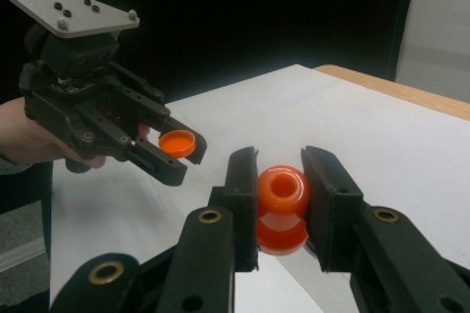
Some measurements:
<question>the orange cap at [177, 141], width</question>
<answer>2.7 centimeters</answer>
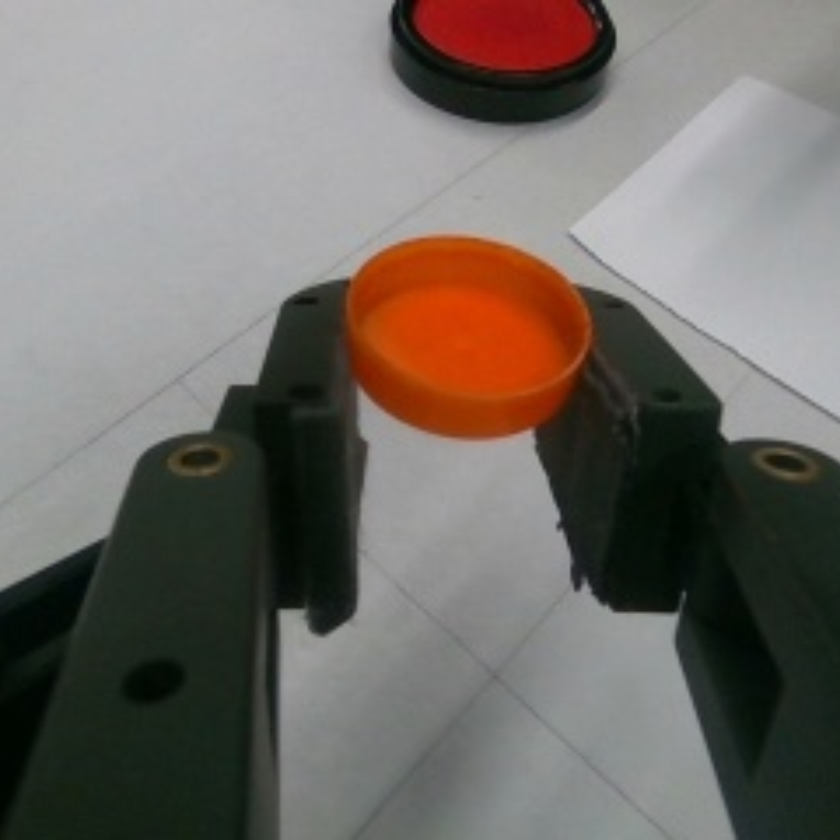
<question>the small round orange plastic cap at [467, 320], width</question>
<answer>3.2 centimeters</answer>
